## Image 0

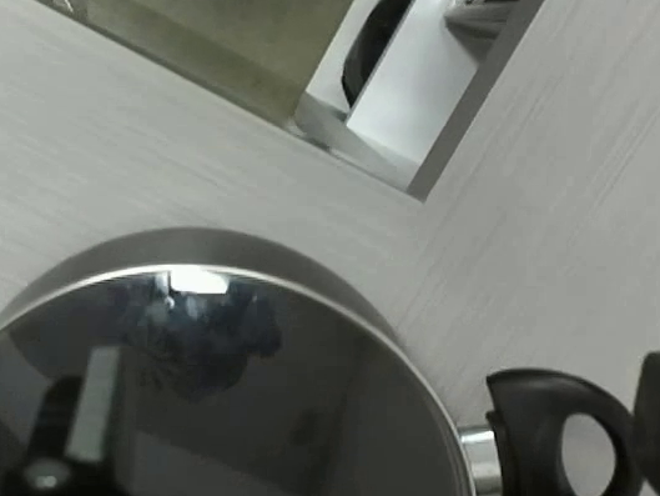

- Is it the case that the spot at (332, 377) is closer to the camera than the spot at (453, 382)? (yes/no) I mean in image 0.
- Yes
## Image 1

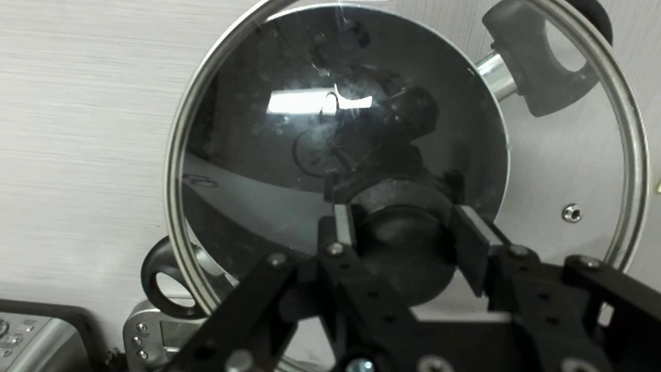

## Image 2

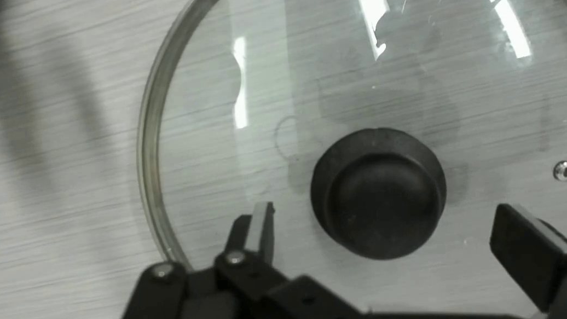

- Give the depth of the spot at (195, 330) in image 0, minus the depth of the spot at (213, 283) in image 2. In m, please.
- 0.253 metres
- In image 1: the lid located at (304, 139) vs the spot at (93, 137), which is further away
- The spot at (93, 137)
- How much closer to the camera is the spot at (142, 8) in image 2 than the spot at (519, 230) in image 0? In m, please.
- 0.268 metres
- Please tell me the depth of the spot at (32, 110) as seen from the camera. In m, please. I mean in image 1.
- ~0.368 metres
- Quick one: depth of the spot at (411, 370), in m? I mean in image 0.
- ~0.375 metres
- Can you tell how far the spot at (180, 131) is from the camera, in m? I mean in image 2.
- ~0.226 metres
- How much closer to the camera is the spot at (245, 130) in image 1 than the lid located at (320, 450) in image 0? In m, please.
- 0.174 metres
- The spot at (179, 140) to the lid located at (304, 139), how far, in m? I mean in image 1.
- ~0.069 metres
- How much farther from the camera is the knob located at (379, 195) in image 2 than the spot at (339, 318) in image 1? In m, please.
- 0.058 metres
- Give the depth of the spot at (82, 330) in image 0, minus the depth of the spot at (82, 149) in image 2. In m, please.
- 0.128 metres
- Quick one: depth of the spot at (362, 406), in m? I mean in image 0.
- ~0.379 metres
